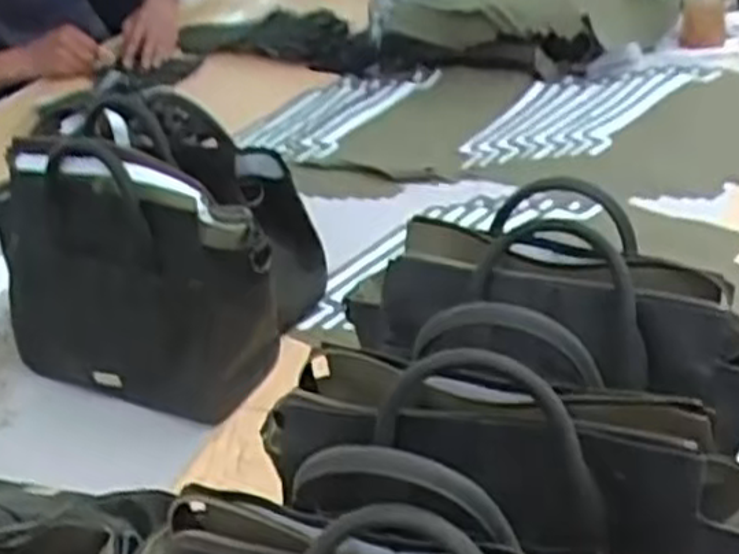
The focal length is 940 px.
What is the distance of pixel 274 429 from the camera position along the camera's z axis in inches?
22.50

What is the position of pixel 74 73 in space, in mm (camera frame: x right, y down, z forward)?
(-455, -314, 1439)

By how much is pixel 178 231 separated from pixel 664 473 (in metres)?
0.423

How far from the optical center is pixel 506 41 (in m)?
1.343

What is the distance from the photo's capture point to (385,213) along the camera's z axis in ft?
3.751

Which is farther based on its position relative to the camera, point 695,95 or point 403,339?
point 695,95

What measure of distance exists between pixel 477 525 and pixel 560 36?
106.6 centimetres

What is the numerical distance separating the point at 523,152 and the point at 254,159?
19.02 inches

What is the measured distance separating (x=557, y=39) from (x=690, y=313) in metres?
0.845

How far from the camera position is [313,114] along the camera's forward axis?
1.243 metres

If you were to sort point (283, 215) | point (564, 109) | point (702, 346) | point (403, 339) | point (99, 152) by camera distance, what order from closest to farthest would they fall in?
point (702, 346) → point (403, 339) → point (99, 152) → point (283, 215) → point (564, 109)

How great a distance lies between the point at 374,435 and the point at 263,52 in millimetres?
1053

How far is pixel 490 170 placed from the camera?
3.948 feet

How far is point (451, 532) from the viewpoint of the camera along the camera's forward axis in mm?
413

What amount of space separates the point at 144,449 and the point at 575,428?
44.9 centimetres

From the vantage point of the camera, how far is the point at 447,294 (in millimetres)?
647

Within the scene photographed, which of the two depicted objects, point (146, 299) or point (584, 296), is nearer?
point (584, 296)

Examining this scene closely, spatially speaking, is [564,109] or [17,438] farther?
[564,109]

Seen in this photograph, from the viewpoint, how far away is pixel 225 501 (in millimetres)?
480

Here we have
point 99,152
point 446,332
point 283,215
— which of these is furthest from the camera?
point 283,215

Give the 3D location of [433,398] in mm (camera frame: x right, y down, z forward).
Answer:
(37, 70, 542)

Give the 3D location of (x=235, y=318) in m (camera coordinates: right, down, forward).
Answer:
(-0.110, 0.034, 0.765)

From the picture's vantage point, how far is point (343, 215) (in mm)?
1164
